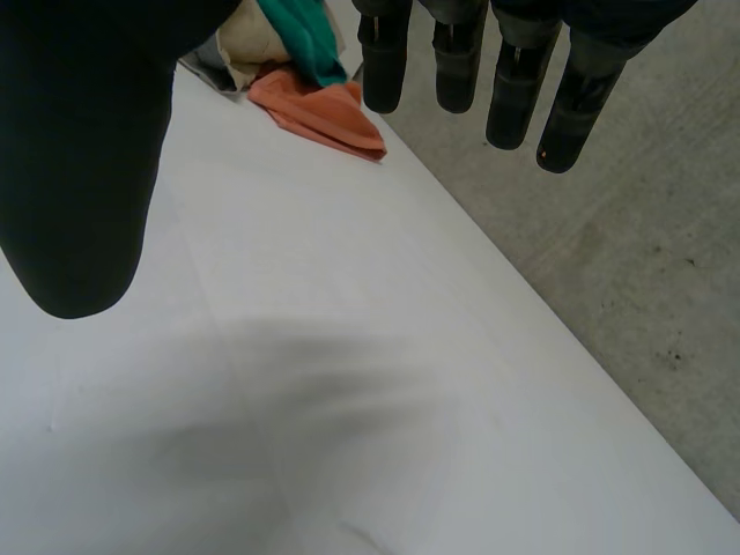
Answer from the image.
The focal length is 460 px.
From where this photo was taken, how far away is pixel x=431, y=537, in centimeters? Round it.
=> 22 cm
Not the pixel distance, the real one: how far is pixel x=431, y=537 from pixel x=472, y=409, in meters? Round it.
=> 0.11 m
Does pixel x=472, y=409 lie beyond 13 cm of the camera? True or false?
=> True
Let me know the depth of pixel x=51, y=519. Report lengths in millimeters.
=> 136 mm
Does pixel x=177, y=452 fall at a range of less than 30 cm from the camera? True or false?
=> True
